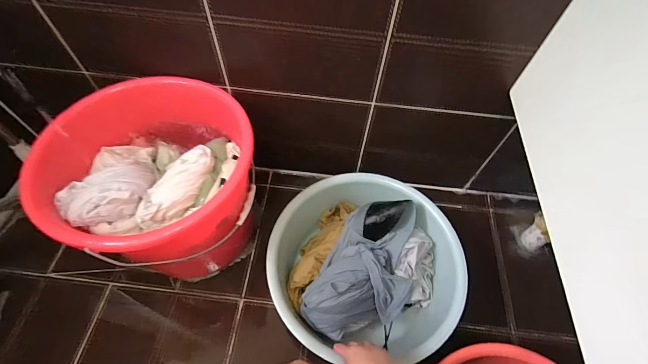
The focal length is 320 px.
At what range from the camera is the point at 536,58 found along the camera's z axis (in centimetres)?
52.8

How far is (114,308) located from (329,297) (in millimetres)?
997

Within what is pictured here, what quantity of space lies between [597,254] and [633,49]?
0.24 metres

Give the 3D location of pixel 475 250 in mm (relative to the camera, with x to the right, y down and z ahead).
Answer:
(414, 188, 885)

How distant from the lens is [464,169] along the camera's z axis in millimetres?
877

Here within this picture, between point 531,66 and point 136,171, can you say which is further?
point 136,171

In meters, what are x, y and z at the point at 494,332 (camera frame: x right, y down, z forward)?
(0.380, 0.334, 0.717)

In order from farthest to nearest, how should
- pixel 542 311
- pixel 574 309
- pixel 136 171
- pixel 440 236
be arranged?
pixel 542 311 → pixel 440 236 → pixel 136 171 → pixel 574 309

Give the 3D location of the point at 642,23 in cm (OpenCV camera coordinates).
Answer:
(36.2, -18.1, 36.7)

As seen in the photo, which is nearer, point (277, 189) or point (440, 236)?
point (440, 236)

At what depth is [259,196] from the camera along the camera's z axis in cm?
87.5

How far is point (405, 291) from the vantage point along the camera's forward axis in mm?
660

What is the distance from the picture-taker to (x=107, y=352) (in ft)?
3.91

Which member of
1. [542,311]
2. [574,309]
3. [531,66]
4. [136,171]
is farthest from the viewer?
[542,311]

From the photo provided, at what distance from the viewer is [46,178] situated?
55.5 centimetres

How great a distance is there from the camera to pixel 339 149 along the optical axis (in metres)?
0.89

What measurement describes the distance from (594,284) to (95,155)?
2.790ft

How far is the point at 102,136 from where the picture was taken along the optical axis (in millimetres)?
654

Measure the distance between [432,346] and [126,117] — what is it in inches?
28.46

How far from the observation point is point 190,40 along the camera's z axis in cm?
88.4

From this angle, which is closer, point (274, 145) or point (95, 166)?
point (95, 166)

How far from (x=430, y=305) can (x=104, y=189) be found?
661 mm

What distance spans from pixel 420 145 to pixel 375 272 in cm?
43.0
